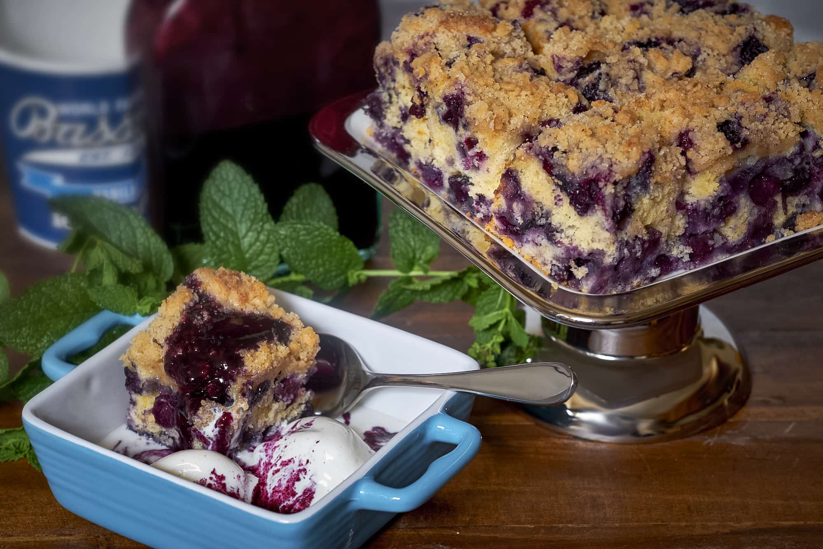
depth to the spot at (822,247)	63.0 cm
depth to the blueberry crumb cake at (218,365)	60.3 cm
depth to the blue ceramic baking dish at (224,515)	55.6 cm
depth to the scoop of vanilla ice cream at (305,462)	59.1 cm
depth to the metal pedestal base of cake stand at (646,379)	70.1 cm
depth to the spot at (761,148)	63.2 cm
